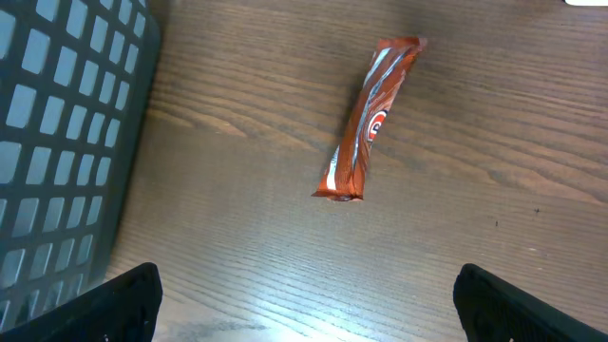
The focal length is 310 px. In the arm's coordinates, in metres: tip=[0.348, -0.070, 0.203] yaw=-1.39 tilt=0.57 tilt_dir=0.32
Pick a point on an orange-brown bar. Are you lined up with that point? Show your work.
Orange-brown bar: pixel (343, 181)
Going straight down, the gripper lands at: (323, 229)
Gap right in the image ~ 0.018 m
Gap up in the image ~ 0.044 m
Image right, in the arm's axes = (cos(yaw), sin(yaw)) = (cos(-1.39), sin(-1.39)) = (0.180, -0.984)
Image up, in the arm's axes = (-sin(yaw), cos(yaw)) = (0.984, 0.180)
Move = gap right * image right + gap up * image up = 0.018 * (0.180, -0.984) + 0.044 * (0.984, 0.180) = (0.047, -0.010) m
Target = tip + move = (0.348, -0.070) + (0.047, -0.010) = (0.395, -0.080) m
Distance to move = sqrt(0.047**2 + (-0.010)**2) = 0.048 m
Lined up (within 0.02 m)? 0.048 >= 0.02, so no
